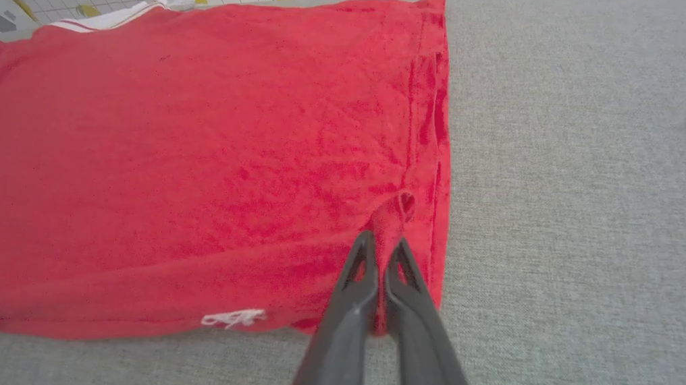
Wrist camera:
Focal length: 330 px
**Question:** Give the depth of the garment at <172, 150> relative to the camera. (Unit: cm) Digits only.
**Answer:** 21.4

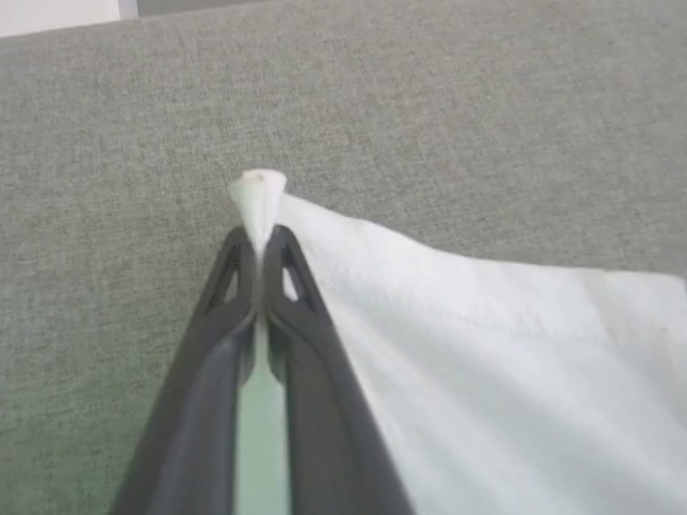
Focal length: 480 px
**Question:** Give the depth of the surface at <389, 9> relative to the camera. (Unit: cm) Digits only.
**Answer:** 17.0

